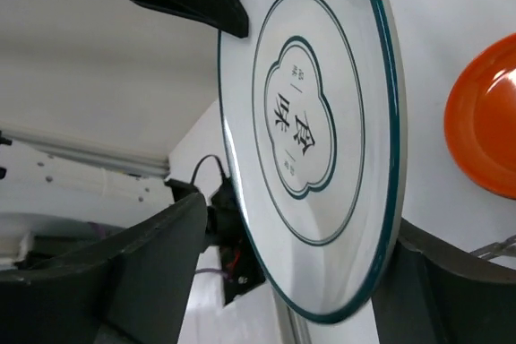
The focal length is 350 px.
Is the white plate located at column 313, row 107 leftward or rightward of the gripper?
Right, judging by the image.
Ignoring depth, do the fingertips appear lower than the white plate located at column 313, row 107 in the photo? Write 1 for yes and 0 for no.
1.
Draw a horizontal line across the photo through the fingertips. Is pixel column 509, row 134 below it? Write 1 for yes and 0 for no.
0.
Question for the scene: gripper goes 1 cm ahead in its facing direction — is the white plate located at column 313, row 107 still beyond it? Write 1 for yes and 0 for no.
1
